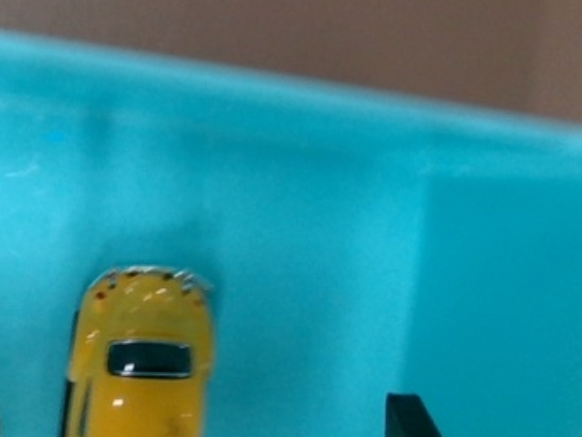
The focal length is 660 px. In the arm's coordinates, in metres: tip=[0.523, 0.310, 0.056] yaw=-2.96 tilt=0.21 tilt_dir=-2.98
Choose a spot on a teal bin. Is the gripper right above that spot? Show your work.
Teal bin: at (502, 255)
Where the gripper would land: (181, 373)
Offset right in the image ≈ 0.108 m
Offset up in the image ≈ 0.023 m
Image right, in the arm's axes = (cos(yaw), sin(yaw)) = (cos(-2.96), sin(-2.96)) = (-0.984, -0.181)
Image up, in the arm's axes = (-sin(yaw), cos(yaw)) = (0.181, -0.984)
Move = offset right × image right + offset up × image up = 0.108 × (-0.984, -0.181) + 0.023 × (0.181, -0.984) = (-0.102, -0.042) m
Target = tip + move = (0.523, 0.310) + (-0.102, -0.042) = (0.421, 0.268) m
Length of the move = √((-0.102)² + (-0.042)²) = 0.110 m
Lined up (within 0.02 m)? 0.110 ≥ 0.02, so no
